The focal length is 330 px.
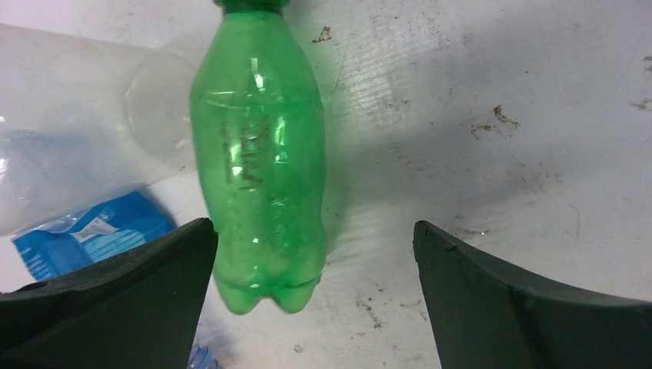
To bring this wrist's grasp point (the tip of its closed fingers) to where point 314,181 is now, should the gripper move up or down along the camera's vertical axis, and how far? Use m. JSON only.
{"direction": "up", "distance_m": 0.020}

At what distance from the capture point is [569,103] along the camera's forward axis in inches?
5.81

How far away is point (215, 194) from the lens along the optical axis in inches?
5.72

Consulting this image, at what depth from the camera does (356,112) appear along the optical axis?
17.3 centimetres

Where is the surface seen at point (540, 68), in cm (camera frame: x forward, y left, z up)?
(14.7, -9.7, 5.3)

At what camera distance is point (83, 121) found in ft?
0.72

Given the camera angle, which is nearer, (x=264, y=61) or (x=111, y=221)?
(x=264, y=61)

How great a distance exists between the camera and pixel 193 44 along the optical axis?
18.6 cm

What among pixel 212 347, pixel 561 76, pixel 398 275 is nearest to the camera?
pixel 561 76

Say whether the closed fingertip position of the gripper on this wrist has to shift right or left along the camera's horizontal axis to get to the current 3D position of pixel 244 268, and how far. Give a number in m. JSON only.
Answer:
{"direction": "left", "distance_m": 0.031}

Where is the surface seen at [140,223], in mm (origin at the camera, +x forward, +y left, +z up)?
(211, 117, -22)

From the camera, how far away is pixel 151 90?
0.20 m

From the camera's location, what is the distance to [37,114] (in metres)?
0.23

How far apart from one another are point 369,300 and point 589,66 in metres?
0.16

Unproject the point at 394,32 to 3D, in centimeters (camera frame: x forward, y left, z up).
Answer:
(15.8, -3.3, 7.4)

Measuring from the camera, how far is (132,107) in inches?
8.17

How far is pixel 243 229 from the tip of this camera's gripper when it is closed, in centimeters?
3.0

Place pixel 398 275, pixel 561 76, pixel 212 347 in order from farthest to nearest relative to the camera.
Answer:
pixel 212 347
pixel 398 275
pixel 561 76

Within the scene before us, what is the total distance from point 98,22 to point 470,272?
23.9cm

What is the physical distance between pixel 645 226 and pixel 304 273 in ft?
0.53

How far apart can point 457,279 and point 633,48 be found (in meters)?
0.13

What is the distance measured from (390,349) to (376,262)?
0.200 ft

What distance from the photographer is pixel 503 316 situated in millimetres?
75

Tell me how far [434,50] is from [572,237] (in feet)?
0.38

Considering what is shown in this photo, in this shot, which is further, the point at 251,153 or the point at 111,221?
the point at 111,221

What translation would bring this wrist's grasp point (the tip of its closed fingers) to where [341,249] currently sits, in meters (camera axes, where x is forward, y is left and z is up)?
(0.049, -0.016, -0.019)

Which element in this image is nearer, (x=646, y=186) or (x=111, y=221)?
(x=646, y=186)
